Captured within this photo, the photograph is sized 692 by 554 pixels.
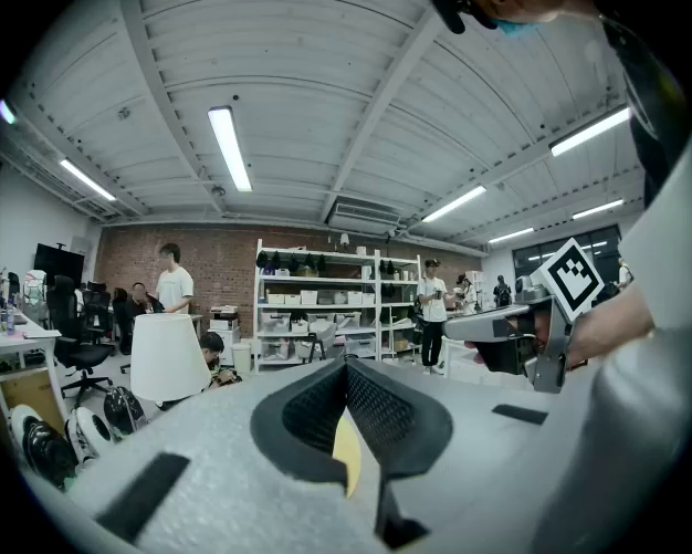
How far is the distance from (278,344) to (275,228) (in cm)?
224.6

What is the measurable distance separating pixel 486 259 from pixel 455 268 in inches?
62.10

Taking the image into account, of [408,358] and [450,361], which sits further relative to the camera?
[408,358]

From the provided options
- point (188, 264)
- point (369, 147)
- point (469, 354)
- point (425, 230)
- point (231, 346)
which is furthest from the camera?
point (425, 230)

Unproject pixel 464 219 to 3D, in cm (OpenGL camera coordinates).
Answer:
(290.3, 140.3, -346.5)

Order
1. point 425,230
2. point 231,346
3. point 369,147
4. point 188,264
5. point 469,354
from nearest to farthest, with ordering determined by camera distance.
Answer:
point 469,354 < point 369,147 < point 231,346 < point 188,264 < point 425,230

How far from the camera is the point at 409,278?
133.29 inches

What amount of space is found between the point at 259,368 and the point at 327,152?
10.921 feet

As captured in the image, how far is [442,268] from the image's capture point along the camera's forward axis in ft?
14.59

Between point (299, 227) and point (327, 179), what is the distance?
4.029 ft

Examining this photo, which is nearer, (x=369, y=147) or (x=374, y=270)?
(x=369, y=147)

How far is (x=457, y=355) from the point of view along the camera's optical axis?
4.108 ft

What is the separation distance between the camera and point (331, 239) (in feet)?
10.55

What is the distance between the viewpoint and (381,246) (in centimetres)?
387.2

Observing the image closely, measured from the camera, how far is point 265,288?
292.0cm

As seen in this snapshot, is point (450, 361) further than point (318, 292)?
No

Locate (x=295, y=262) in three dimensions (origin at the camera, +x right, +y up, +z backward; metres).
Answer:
(-0.805, 0.231, -2.597)

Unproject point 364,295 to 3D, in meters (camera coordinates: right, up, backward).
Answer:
(0.321, -0.332, -2.910)

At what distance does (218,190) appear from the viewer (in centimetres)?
179.4

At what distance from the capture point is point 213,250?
8.931 feet

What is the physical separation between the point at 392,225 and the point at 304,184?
1907mm

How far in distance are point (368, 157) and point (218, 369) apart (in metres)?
3.60

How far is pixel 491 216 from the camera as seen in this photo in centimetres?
311.0
